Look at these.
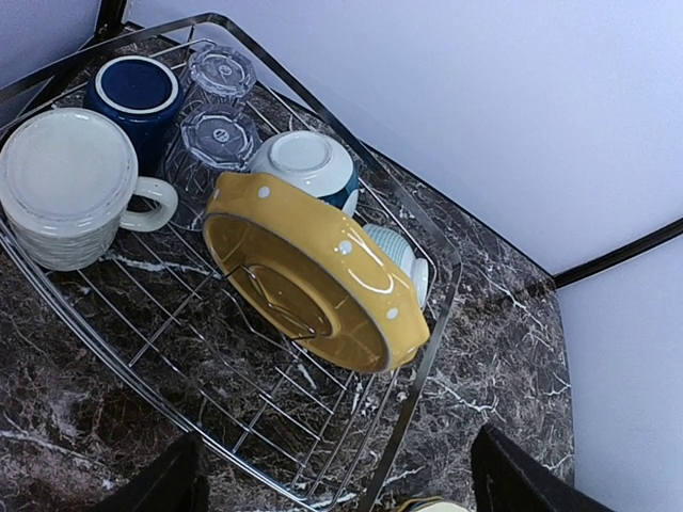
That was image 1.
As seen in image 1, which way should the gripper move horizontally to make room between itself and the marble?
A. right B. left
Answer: A.
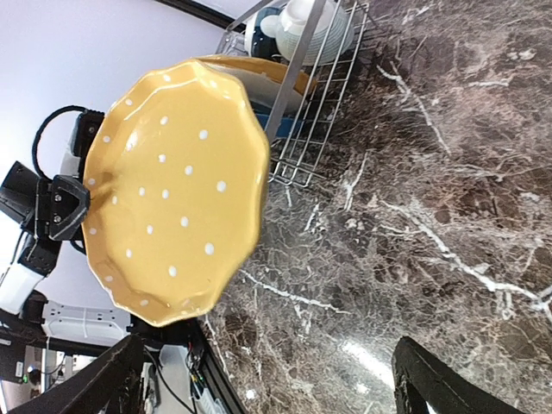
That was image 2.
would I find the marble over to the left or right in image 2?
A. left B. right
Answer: B.
